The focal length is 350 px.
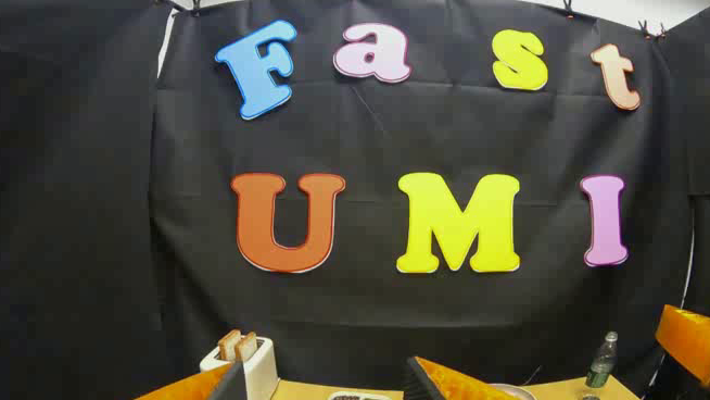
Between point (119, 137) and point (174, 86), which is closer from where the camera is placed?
point (119, 137)

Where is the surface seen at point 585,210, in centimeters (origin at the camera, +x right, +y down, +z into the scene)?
(65.1, 2.6, 82.0)

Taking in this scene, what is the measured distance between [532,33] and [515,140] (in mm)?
448

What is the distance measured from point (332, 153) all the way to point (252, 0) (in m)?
0.71

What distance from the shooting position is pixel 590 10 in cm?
85.7

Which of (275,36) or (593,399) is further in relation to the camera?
(275,36)

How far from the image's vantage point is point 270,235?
901mm

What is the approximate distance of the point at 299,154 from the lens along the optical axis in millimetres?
929

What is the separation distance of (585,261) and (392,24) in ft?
3.18

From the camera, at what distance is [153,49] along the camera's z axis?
0.87 meters

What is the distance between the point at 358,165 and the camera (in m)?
0.91

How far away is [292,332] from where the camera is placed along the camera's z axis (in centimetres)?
83.8

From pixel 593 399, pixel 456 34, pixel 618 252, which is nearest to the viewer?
pixel 593 399

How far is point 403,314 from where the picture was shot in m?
0.84

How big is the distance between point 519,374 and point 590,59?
1.12m

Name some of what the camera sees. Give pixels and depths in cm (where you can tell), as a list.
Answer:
- white toaster (244, 361)
- green bottle (599, 361): 51.5 cm

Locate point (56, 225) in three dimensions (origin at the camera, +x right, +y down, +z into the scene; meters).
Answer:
(-0.695, 0.060, 0.586)

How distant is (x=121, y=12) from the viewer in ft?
2.33
